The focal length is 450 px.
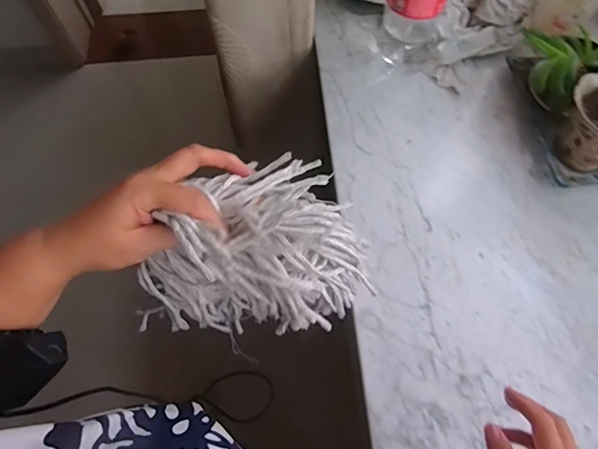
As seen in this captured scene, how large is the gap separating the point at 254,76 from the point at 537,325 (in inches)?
23.87

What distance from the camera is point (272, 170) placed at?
1.252ft

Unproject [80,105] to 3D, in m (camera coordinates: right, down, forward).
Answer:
(-0.929, -0.510, 2.006)

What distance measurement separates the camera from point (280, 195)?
1.223 feet

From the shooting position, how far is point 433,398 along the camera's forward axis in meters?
0.522

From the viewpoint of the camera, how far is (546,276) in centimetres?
57.5

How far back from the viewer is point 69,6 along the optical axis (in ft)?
7.146

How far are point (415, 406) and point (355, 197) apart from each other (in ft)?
0.923

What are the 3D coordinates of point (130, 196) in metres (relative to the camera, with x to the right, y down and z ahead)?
(-0.124, -0.021, 0.343)

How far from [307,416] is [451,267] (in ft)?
1.707

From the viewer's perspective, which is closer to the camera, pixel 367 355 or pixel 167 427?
pixel 167 427

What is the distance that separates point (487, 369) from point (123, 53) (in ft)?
6.653

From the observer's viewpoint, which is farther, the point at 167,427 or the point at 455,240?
the point at 455,240

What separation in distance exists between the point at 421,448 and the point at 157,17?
6.587 ft

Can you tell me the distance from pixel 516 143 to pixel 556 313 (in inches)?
10.21

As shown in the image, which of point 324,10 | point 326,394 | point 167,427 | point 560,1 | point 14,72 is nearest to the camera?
point 167,427

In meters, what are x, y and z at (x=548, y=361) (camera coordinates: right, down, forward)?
(0.304, 0.168, 0.529)

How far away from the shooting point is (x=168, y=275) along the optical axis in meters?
0.416

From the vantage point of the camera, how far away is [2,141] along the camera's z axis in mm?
1955

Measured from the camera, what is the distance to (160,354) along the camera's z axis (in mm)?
906

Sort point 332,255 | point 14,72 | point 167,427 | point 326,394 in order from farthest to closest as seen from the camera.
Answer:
point 14,72, point 326,394, point 332,255, point 167,427

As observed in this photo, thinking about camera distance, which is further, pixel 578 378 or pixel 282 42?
pixel 282 42

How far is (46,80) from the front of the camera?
193.2cm
